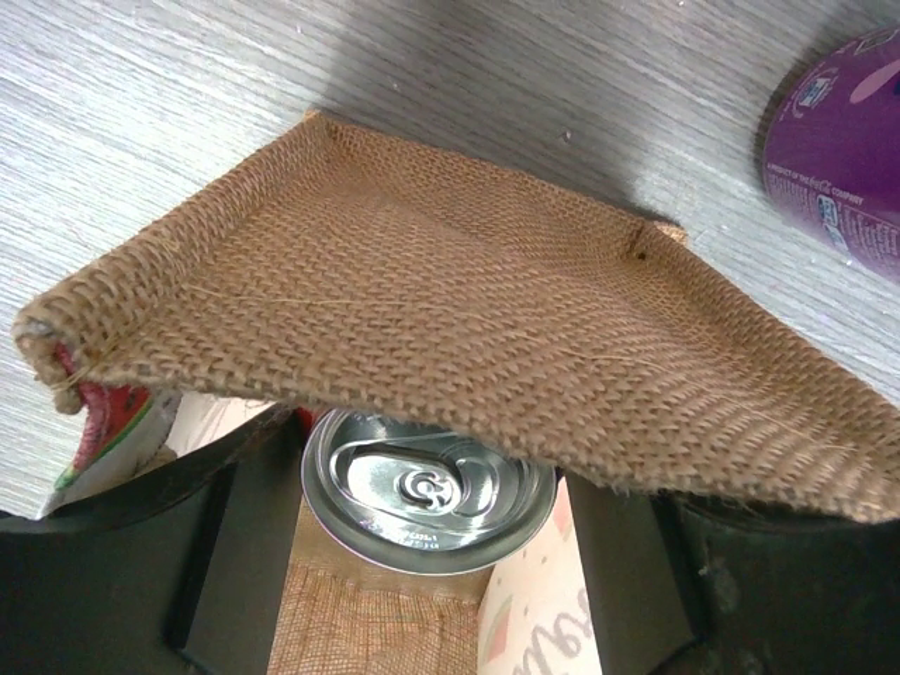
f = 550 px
<question>What is the separation between the fingertips and the can near (423, 499), in metres? No need to be exact. Answer in JSON.</question>
<answer>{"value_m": 0.04}</answer>
